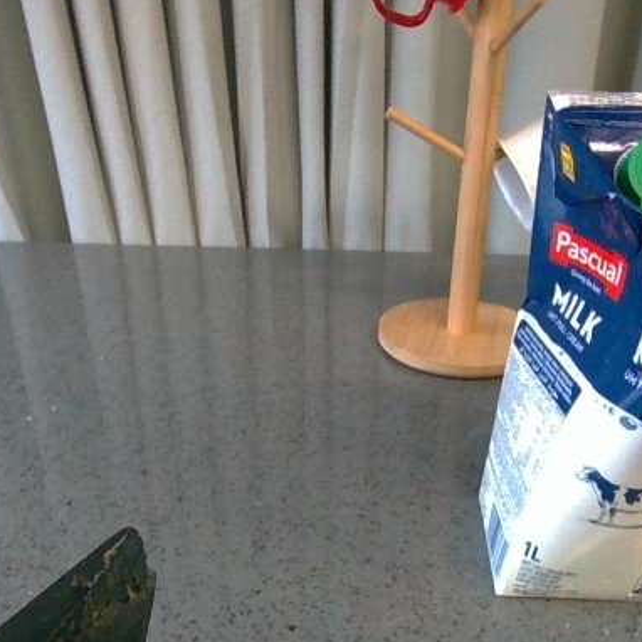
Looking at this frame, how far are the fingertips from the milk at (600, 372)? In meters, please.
roughly 0.159 meters
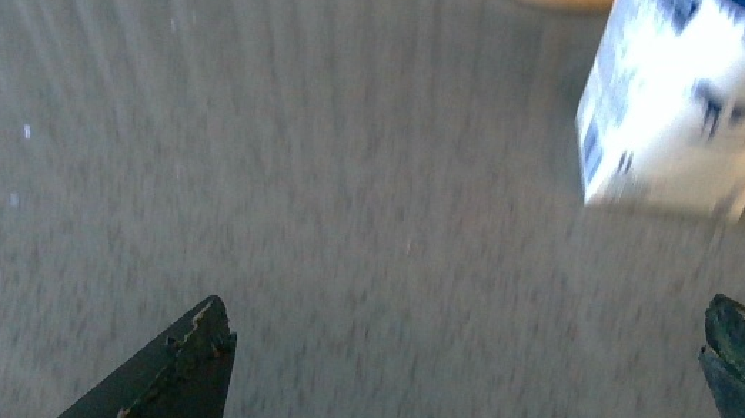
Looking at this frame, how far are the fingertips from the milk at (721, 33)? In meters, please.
roughly 0.155 meters
